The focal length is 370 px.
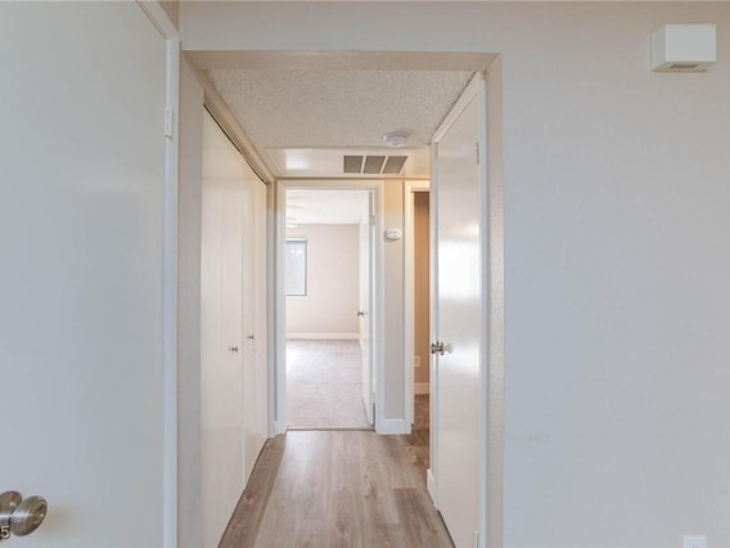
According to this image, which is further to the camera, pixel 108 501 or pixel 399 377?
pixel 399 377

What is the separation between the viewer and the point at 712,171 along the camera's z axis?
130 centimetres

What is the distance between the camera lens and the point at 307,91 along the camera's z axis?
160 cm

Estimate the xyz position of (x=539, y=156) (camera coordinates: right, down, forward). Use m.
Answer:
(0.58, -0.40, 1.27)

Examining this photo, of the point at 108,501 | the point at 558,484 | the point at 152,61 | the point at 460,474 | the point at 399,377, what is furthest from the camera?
the point at 399,377

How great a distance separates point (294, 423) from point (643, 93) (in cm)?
325

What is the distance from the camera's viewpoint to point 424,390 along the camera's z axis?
14.0 ft

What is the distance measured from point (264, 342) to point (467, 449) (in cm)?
173

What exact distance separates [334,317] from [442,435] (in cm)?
603

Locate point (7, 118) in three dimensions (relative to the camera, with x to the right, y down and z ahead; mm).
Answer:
(-634, -273, 618)

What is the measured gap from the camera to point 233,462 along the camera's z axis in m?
1.94

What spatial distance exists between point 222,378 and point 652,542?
1763 millimetres

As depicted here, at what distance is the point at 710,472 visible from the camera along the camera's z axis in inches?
51.1

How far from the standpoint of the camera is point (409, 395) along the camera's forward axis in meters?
3.19

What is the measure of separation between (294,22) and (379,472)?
8.45 feet

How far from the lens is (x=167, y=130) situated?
44.5 inches

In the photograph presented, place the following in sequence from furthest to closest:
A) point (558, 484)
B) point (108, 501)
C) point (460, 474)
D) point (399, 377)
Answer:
point (399, 377) > point (460, 474) > point (558, 484) > point (108, 501)

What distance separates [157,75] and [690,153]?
1.75m

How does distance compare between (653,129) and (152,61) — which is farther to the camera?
(653,129)

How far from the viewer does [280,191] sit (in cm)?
306

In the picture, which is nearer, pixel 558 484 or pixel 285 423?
pixel 558 484

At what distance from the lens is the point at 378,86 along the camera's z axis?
5.17 ft

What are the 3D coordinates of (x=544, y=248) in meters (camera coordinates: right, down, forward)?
(0.60, -0.08, 1.27)
